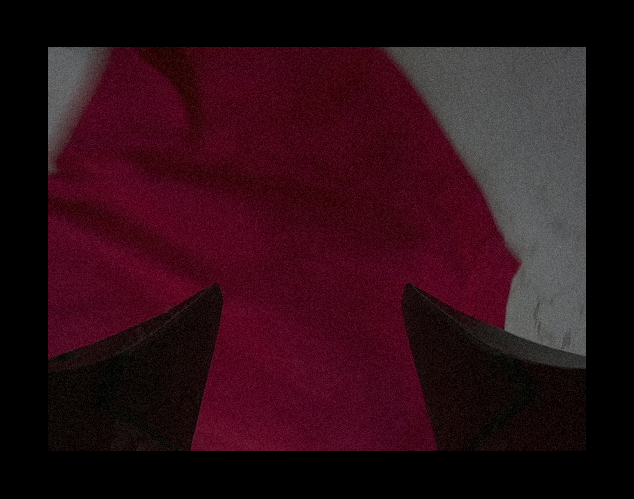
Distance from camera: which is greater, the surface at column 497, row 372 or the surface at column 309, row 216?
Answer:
the surface at column 309, row 216
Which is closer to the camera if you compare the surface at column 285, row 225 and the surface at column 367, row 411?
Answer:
the surface at column 285, row 225
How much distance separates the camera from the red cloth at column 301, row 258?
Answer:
21.3 cm
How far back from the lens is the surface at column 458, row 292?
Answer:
21.1 cm
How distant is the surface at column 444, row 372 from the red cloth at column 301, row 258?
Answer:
12.5 cm
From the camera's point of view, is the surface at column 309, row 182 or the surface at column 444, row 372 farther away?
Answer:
the surface at column 309, row 182
